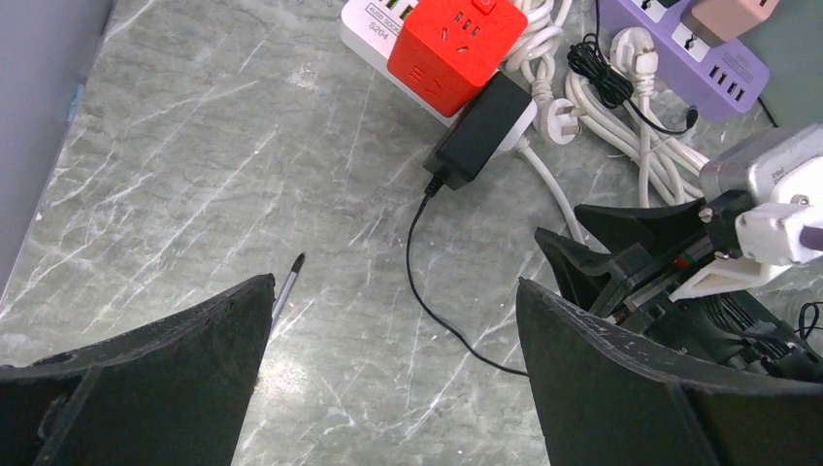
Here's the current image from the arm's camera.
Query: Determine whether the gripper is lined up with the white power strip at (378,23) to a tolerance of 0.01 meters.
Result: Nope
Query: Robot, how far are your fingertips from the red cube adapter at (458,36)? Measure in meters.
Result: 0.168 meters
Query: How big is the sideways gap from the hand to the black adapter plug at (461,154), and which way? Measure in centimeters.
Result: 3.7 centimeters right
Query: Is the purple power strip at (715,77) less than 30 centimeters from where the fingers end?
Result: Nope
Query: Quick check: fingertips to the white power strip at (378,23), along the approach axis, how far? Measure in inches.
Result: 8.8 inches
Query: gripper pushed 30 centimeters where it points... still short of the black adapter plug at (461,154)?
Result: Nope
